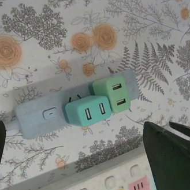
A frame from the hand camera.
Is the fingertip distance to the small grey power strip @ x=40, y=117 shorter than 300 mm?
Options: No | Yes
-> Yes
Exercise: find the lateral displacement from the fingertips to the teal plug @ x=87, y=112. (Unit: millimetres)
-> 15 mm right.
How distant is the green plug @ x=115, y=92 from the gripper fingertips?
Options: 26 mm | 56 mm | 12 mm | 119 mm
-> 119 mm
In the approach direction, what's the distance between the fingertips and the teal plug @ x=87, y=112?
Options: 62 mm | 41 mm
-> 62 mm
